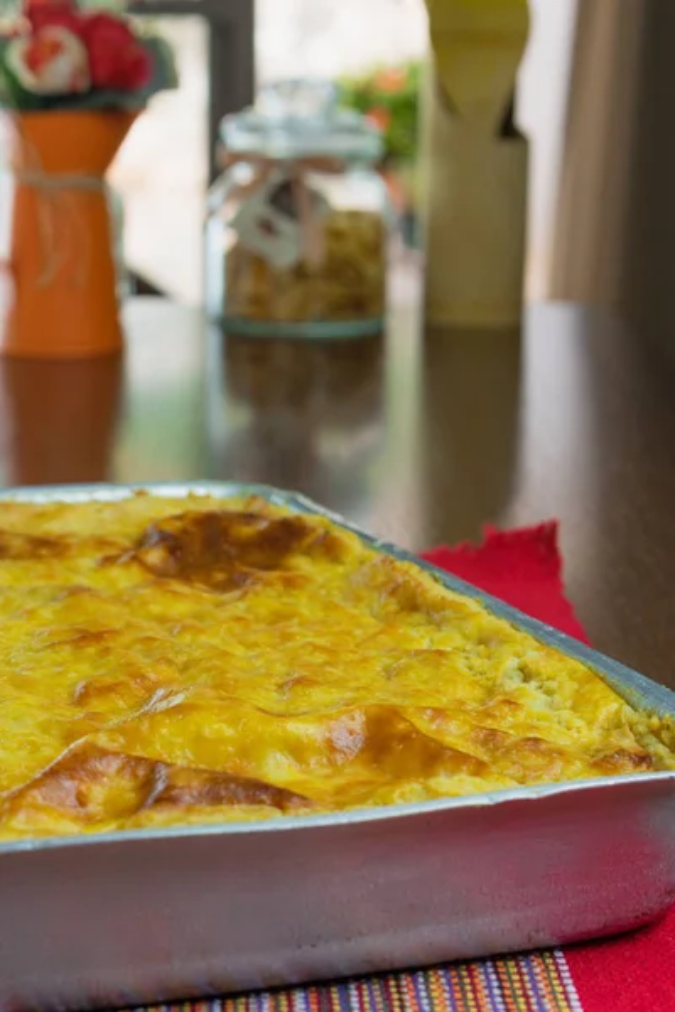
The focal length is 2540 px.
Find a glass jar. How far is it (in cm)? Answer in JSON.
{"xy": [297, 220], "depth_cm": 196.7}
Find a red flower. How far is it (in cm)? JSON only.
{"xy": [115, 54], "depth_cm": 182.7}
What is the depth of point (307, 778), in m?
1.091
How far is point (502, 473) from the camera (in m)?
1.584
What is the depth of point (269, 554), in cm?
127.6
